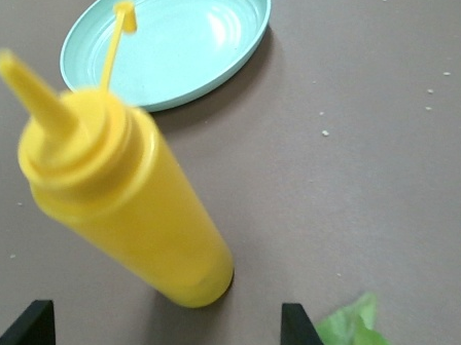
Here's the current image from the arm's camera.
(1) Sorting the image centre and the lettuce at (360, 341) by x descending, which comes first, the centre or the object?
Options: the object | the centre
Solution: the object
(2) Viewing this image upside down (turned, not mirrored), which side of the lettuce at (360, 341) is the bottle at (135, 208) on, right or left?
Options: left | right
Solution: right
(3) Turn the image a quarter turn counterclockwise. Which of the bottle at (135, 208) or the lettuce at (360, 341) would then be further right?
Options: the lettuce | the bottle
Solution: the lettuce
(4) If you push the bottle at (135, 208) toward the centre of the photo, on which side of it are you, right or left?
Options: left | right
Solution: left
